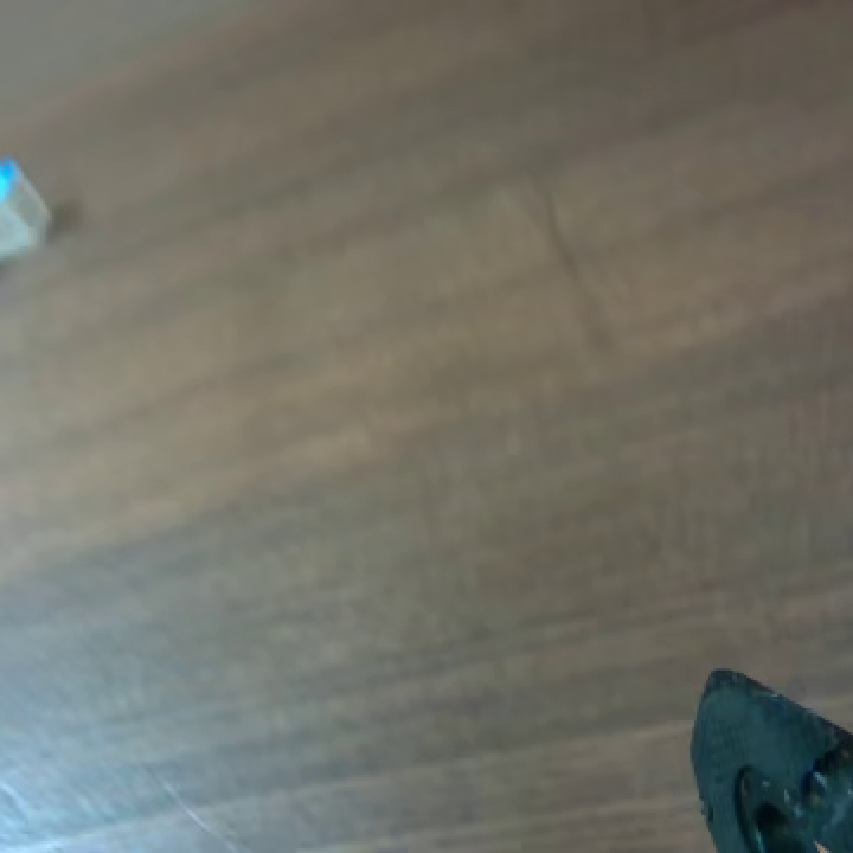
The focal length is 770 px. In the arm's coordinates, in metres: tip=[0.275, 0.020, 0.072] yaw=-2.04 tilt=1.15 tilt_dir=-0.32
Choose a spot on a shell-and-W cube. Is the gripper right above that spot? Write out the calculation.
Shell-and-W cube: at (3, 214)
Spot straight below the gripper: (458, 849)
Error right in the picture ~ -0.188 m
Error up in the picture ~ 0.277 m
Picture right, in the arm's axes = (cos(yaw), sin(yaw)) = (cos(-2.04), sin(-2.04)) = (-0.452, -0.892)
Picture up, in the arm's axes = (-sin(yaw), cos(yaw)) = (0.892, -0.452)
Move = error right * picture right + error up * picture up = -0.188 * (-0.452, -0.892) + 0.277 * (0.892, -0.452) = (0.332, 0.042) m
Goal = tip + move = (0.275, 0.020) + (0.332, 0.042) = (0.607, 0.062) m
Distance to move = sqrt(0.332**2 + 0.042**2) = 0.335 m
Lined up (within 0.02 m)? 0.335 >= 0.02, so no
